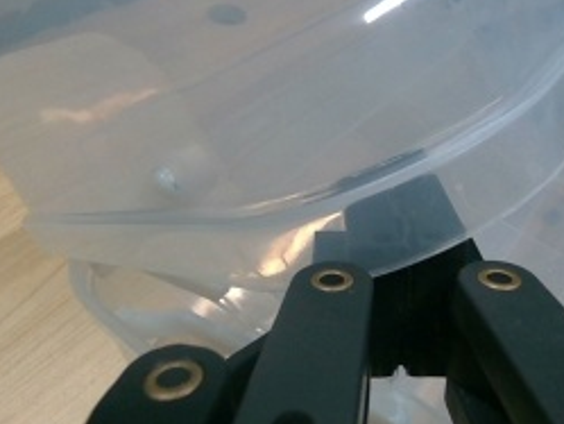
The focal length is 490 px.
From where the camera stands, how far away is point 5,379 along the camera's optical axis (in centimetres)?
27.2

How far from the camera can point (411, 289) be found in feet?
0.282

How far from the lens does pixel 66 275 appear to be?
315 millimetres

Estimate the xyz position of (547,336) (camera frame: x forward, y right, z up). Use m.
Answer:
(0.060, 0.034, -0.016)

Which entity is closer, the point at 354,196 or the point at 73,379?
the point at 354,196

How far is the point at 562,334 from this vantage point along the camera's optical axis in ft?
0.196

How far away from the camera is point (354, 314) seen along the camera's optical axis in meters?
0.069

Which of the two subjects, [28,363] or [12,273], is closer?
[28,363]

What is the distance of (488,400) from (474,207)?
0.039 meters

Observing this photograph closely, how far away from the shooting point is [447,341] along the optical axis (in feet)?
0.272

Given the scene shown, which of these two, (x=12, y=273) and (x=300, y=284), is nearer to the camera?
(x=300, y=284)

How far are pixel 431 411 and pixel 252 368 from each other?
0.222m

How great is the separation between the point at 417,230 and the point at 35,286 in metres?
0.282

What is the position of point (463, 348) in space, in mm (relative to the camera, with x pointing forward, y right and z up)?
(76, 29, -22)

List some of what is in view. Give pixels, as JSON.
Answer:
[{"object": "lid", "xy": [266, 85]}]

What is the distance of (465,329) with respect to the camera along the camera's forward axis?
0.071 metres

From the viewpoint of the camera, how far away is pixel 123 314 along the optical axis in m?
0.295

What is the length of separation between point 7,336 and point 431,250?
0.274 m
